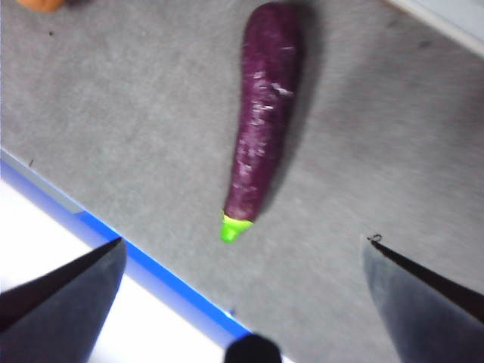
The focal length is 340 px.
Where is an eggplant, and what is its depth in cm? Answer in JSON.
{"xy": [273, 39], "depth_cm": 21.3}
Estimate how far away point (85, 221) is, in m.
0.311
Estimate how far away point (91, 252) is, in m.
0.111
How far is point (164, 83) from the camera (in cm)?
26.6
